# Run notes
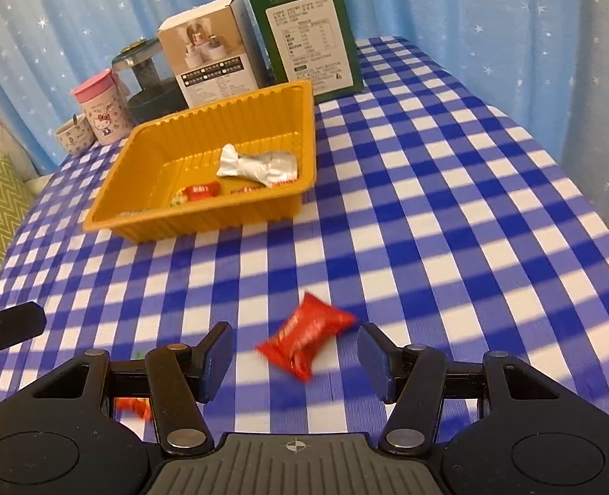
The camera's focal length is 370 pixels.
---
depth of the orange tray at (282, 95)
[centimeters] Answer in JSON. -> {"result_cm": 45.3}
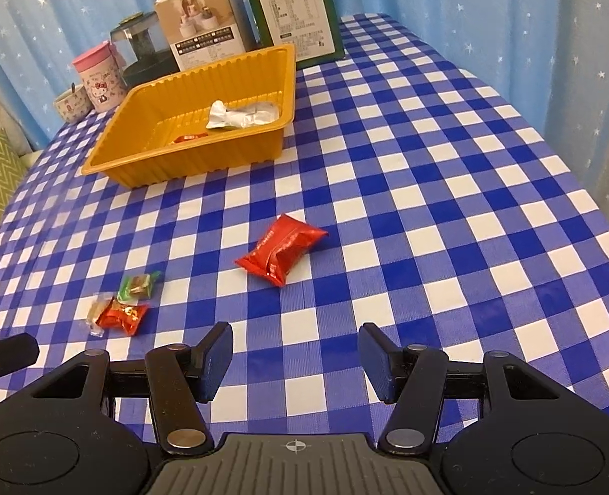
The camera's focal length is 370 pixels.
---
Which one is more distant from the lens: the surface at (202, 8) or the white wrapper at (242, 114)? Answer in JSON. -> {"result": "surface at (202, 8)"}
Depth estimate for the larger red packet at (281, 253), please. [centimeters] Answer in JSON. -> {"result_cm": 29.2}
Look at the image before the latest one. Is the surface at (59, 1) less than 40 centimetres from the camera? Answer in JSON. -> {"result": false}
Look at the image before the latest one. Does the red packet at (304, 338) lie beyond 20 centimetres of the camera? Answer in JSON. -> {"result": true}
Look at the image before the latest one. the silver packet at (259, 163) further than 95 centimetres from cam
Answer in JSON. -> {"result": false}
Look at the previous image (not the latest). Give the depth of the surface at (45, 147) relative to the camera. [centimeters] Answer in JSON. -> {"result_cm": 113.6}
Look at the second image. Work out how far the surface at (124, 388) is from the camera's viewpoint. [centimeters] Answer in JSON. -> {"result_cm": 8.2}
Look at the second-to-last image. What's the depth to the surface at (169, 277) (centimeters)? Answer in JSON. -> {"result_cm": 37.4}
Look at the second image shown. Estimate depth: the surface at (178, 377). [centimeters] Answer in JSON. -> {"result_cm": 7.8}
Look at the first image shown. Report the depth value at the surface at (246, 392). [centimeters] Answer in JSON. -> {"result_cm": 27.1}
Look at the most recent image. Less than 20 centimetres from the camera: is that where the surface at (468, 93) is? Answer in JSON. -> {"result": false}
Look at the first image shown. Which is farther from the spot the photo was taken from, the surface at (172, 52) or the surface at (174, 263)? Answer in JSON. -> {"result": "surface at (172, 52)"}
